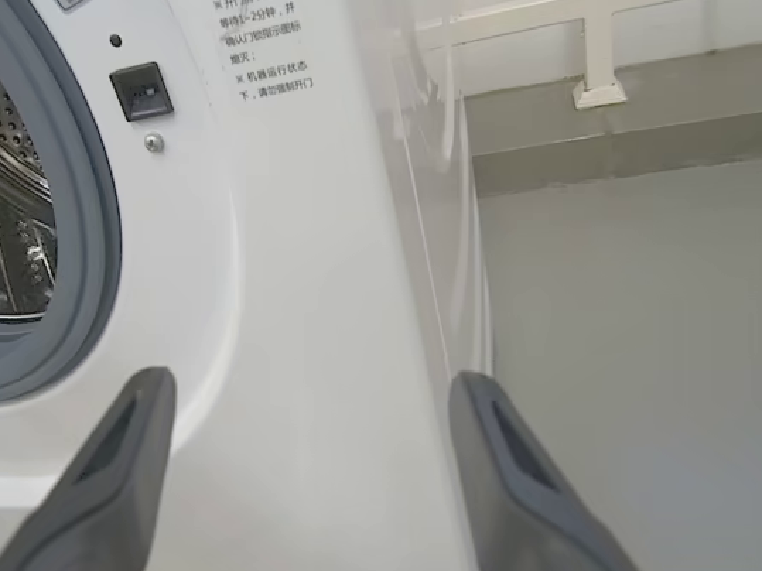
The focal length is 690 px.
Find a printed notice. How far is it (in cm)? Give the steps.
Location: (256, 13)
Opposite edges: (219, 39), (302, 21)
Span in the image = √((302 − 219)² + (39 − 21)²) = 85 px
True span ≈ 3.0 cm
Distance from the camera = focal length × true span / span in the image = 690 × 3.0 / 85 = 24.4 cm
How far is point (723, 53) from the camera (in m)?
1.03
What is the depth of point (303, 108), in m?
0.25
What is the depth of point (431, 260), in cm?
31.8
